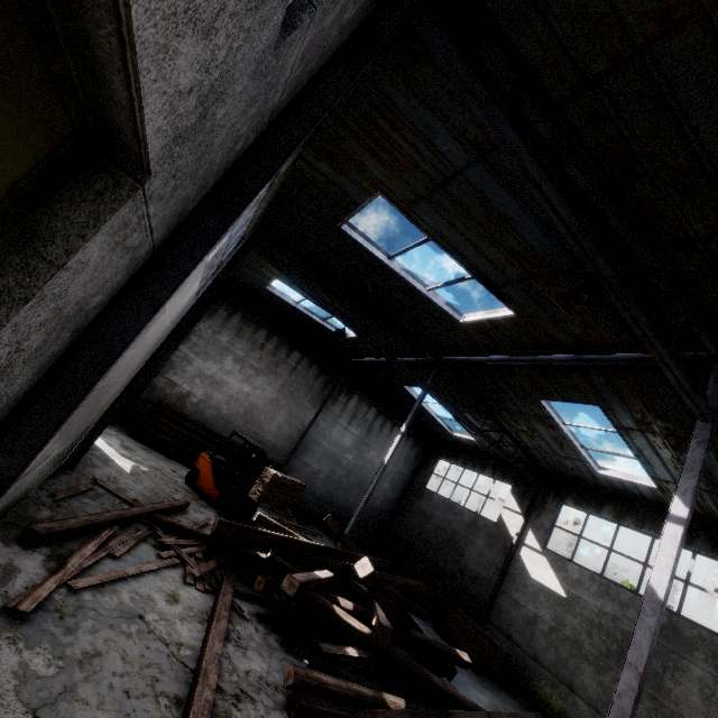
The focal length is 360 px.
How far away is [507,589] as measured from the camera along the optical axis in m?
14.9

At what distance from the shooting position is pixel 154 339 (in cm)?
692

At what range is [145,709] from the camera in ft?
13.0

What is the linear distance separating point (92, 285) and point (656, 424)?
12.2 metres

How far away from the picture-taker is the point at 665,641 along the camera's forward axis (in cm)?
1071

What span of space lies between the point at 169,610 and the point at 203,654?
118 cm

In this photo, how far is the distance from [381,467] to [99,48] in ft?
41.3

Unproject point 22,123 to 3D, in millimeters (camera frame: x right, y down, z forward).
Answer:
(-1018, -712, 1088)

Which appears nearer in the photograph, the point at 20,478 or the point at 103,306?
the point at 103,306

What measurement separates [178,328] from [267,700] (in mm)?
8120

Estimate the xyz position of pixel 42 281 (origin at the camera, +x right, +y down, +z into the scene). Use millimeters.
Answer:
(-1220, -300, 1382)

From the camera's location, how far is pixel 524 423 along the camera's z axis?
553 inches

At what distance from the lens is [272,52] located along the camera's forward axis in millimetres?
1773

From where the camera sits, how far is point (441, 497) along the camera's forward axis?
2038 centimetres

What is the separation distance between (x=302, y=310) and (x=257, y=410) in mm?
5932

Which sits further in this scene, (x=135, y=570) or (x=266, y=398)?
(x=266, y=398)

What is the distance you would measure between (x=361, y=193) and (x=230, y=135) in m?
5.63

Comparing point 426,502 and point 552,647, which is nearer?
point 552,647

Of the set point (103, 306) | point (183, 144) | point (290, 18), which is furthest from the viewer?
point (103, 306)

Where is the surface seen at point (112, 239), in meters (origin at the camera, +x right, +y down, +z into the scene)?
(-1.14, -0.55, 1.66)

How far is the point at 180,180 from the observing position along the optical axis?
1.90m

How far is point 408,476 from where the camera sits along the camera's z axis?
2291cm

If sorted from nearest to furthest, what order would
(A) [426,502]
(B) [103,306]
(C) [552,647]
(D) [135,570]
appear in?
1. (B) [103,306]
2. (D) [135,570]
3. (C) [552,647]
4. (A) [426,502]
